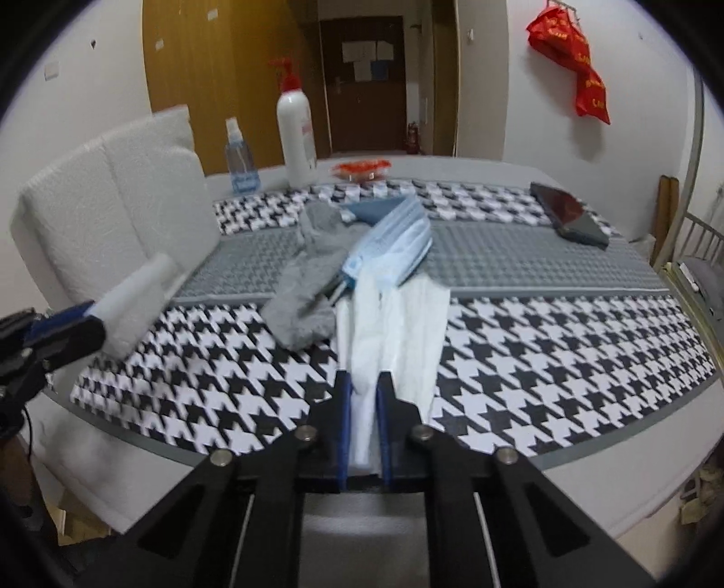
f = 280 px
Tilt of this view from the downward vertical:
48°
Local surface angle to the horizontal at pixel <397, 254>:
20°
